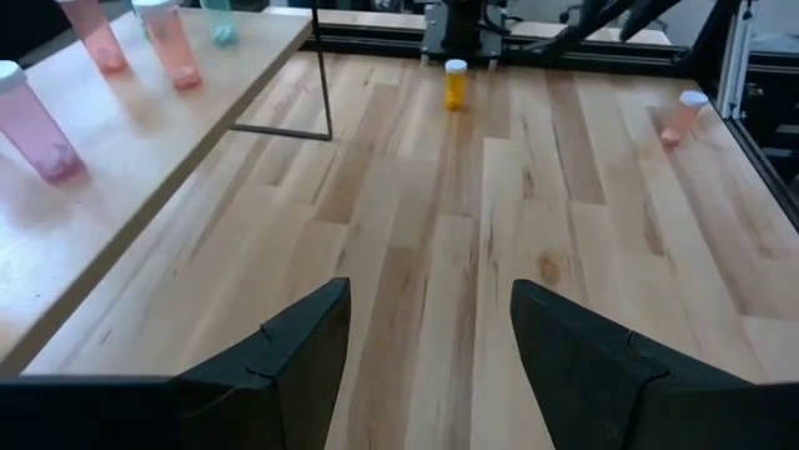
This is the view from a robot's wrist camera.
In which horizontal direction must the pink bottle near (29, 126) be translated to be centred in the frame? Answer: Right.
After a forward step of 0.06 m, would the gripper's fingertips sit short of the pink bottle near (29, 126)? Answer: Yes.
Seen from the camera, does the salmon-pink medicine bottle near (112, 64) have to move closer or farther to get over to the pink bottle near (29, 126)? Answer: Closer.
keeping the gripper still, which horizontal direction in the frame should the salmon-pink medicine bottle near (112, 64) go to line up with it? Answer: Right.
